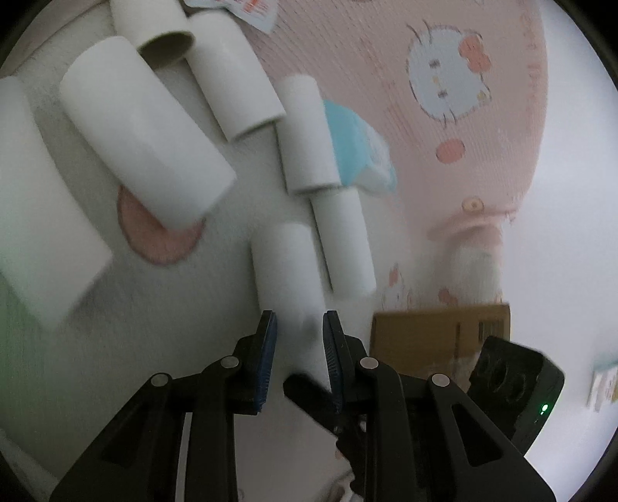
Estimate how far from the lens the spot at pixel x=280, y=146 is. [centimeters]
16.9 centimeters.
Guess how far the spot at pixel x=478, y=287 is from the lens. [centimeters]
46.1 centimeters.
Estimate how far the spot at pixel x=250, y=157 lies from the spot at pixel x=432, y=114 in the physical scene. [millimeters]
313 millimeters.
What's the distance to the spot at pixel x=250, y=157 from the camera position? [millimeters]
161 millimeters.
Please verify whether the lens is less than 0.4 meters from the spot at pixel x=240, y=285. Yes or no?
Yes.
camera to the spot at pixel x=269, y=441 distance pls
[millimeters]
149 millimeters.
